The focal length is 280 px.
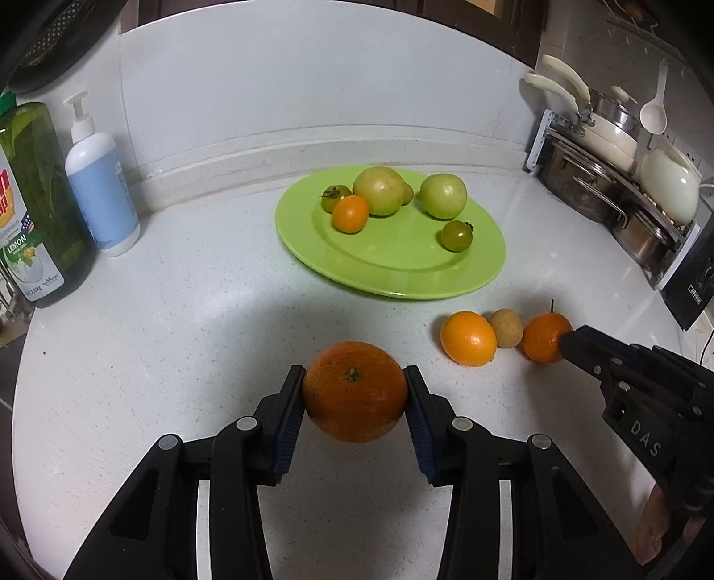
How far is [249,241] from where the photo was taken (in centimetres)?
23.5

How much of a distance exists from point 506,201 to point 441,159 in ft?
0.43

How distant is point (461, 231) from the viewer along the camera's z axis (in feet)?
0.73

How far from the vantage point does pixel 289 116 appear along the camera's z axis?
27.7cm

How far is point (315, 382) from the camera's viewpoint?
9.5 centimetres

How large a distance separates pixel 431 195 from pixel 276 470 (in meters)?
0.26

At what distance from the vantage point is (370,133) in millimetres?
337

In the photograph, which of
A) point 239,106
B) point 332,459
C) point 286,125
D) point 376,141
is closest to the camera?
point 332,459

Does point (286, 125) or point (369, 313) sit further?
point (286, 125)

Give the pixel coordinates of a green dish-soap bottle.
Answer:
(31, 214)

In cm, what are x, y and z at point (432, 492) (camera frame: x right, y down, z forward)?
(4.2, 10.0, 11.6)

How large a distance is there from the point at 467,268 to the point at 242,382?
0.19 meters

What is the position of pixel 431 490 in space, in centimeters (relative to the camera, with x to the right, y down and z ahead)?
(4.1, 10.0, 11.6)

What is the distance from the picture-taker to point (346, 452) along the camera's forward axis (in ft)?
0.42

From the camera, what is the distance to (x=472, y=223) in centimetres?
26.0

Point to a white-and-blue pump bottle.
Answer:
(100,187)

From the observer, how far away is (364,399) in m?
0.09

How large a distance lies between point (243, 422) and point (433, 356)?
0.13 m

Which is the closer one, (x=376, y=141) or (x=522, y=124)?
(x=376, y=141)
